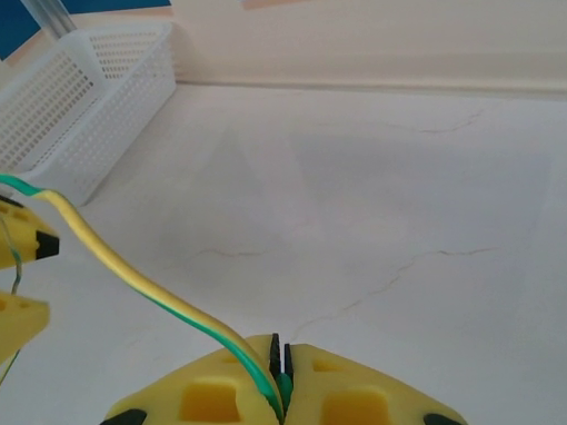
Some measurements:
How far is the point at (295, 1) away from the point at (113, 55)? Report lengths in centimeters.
roughly 37.7 cm
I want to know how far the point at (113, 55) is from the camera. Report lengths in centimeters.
Approximately 77.0 cm.
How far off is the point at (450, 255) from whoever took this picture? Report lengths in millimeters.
Roughly 410 mm from the viewpoint.
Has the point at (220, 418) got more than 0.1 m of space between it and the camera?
No
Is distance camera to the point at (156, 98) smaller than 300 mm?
No
